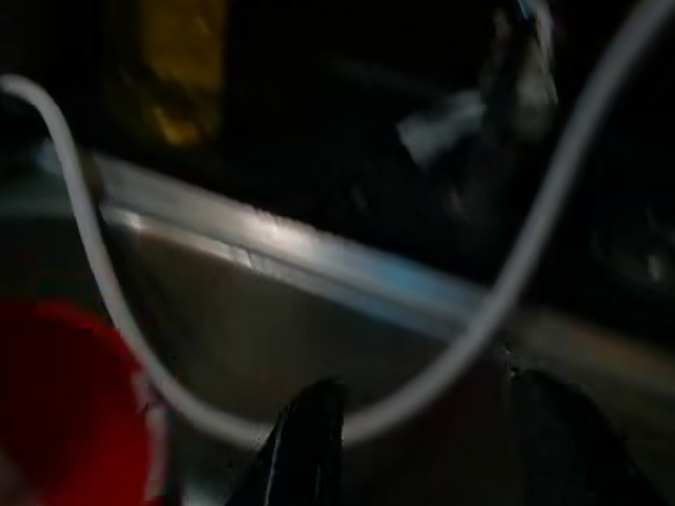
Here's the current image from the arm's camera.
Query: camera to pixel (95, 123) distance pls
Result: 0.424 m, roughly.
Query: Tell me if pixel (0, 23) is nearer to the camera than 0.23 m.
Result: no
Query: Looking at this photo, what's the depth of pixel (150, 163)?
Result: Depth: 0.400 m.
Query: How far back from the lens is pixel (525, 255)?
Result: Somewhere near 0.303 m.
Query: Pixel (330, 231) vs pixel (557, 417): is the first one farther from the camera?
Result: yes
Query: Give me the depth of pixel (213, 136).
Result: It's about 0.416 m away.
